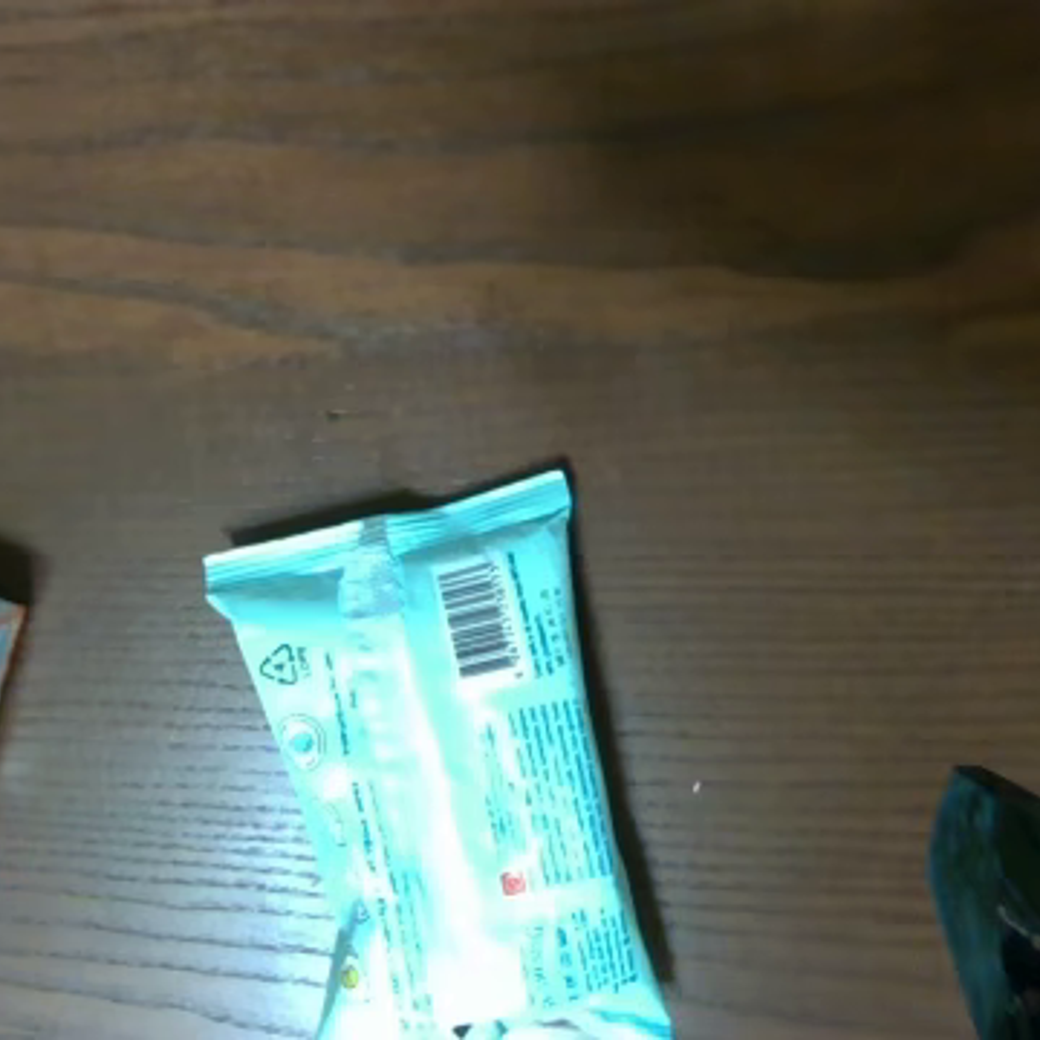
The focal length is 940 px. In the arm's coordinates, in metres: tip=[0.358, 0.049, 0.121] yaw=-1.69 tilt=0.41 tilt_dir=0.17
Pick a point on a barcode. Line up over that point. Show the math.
Barcode: at (472, 590)
Spot straight below the gripper: (506, 659)
Offset right in the picture ≈ -0.008 m
Offset up in the picture ≈ 0.014 m
Picture right, in the arm's axes = (cos(yaw), sin(yaw)) = (cos(-1.69), sin(-1.69)) = (-0.119, -0.993)
Picture up, in the arm's axes = (-sin(yaw), cos(yaw)) = (0.993, -0.119)
Move = offset right × picture right + offset up × picture up = -0.008 × (-0.119, -0.993) + 0.014 × (0.993, -0.119) = (0.015, 0.006) m
Goal = tip + move = (0.358, 0.049) + (0.015, 0.006) = (0.373, 0.055) m
Length of the move = √(0.015² + 0.006²) = 0.016 m
Lined up before moving (within 0.02 m)? 0.016 < 0.02, so yes
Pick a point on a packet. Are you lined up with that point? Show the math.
Packet: at (397, 611)
Spot straight below the gripper: (506, 659)
Offset right in the picture ≈ -0.024 m
Offset up in the picture ≈ 0.010 m
Picture right, in the arm's axes = (cos(yaw), sin(yaw)) = (cos(-1.69), sin(-1.69)) = (-0.119, -0.993)
Picture up, in the arm's axes = (-sin(yaw), cos(yaw)) = (0.993, -0.119)
Move = offset right × picture right + offset up × picture up = -0.024 × (-0.119, -0.993) + 0.010 × (0.993, -0.119) = (0.013, 0.023) m
Goal = tip + move = (0.358, 0.049) + (0.013, 0.023) = (0.371, 0.072) m
Length of the move = √(0.013² + 0.023²) = 0.026 m
Lined up (within 0.02 m)? 0.026 ≥ 0.02, so no
